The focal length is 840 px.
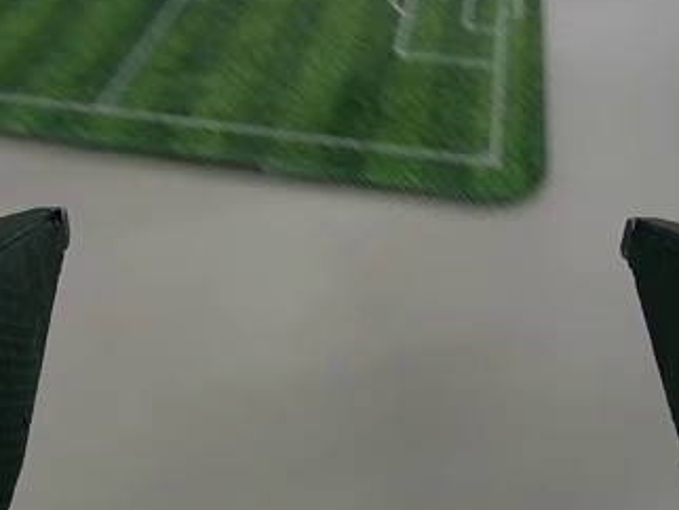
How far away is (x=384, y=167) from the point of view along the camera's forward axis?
20.3 centimetres

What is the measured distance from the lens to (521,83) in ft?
0.77

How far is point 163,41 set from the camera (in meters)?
0.24

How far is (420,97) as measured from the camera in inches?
8.84

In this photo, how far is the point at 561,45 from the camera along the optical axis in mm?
251

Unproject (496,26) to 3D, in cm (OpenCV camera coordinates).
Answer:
(4.8, -7.1, 25.6)

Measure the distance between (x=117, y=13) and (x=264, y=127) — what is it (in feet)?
0.25

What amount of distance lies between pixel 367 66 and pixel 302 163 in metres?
0.05

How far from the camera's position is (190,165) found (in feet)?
0.66

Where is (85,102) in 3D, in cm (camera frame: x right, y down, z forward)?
(-6.8, -4.1, 21.7)

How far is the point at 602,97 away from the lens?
232mm

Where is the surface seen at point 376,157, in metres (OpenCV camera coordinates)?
(0.009, -0.024, 0.205)

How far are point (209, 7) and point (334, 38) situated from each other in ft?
0.14

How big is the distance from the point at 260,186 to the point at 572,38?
11.8 cm

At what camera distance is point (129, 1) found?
0.846 ft

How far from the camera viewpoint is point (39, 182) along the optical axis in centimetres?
19.6
